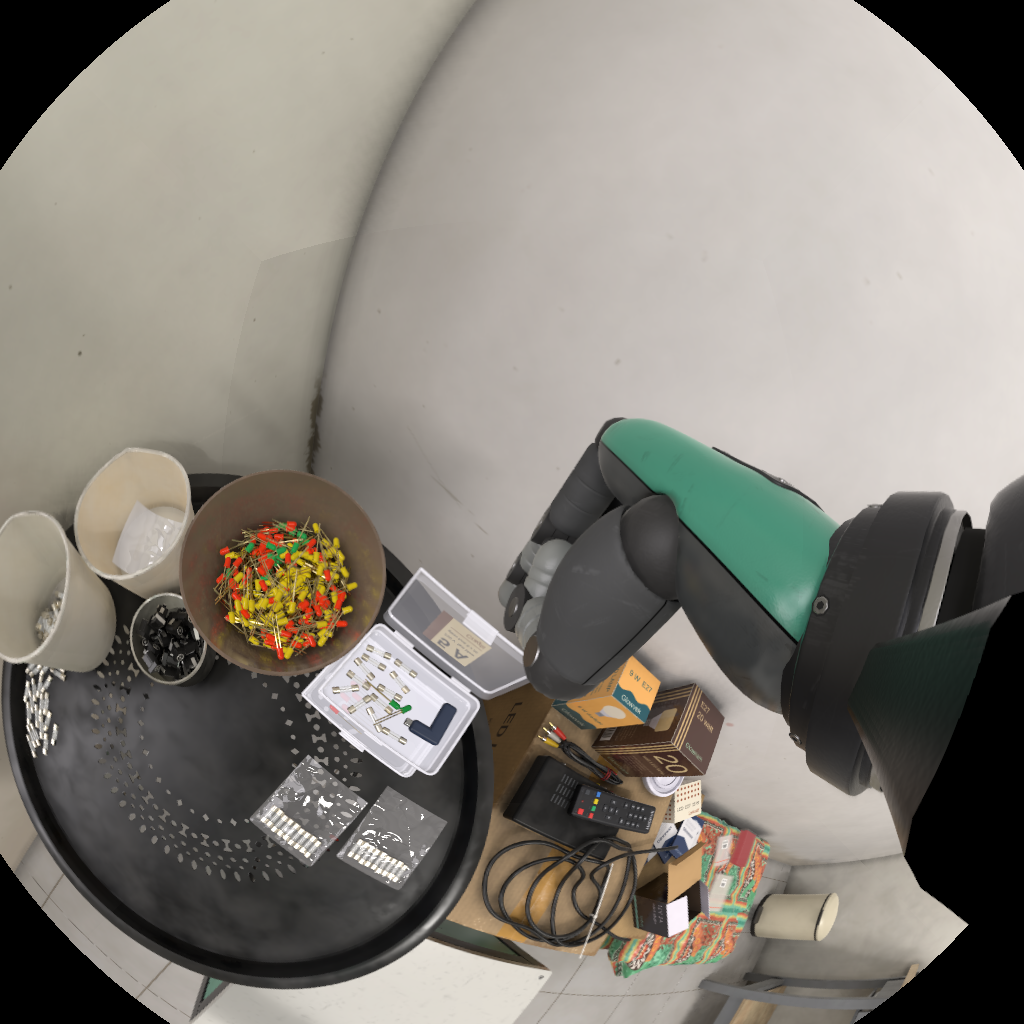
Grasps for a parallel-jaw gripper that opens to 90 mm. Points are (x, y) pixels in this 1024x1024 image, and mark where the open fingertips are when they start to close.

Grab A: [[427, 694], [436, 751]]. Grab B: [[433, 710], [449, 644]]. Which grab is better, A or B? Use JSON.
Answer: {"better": "A", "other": "finger_hits_object"}

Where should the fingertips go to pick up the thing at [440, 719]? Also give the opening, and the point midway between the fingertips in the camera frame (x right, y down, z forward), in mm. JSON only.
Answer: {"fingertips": [[416, 756], [432, 687]], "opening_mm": 63, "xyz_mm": [-72, 173, 266]}

